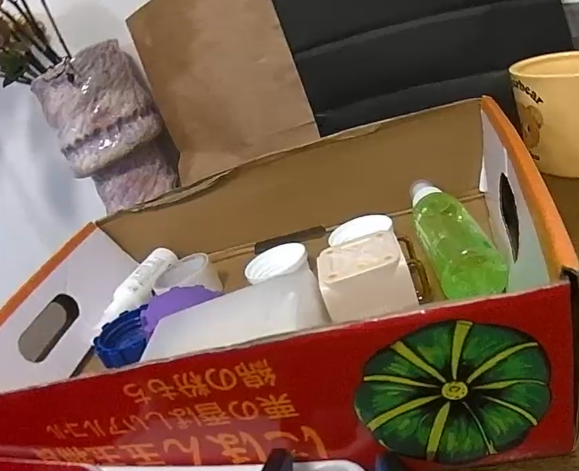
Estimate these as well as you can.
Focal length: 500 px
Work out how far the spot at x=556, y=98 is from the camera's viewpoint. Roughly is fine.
~30 centimeters.
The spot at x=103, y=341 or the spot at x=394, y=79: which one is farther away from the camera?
The spot at x=394, y=79.
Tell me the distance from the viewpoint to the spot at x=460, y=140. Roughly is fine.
~32 centimeters.
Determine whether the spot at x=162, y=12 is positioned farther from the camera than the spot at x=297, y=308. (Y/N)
Y.
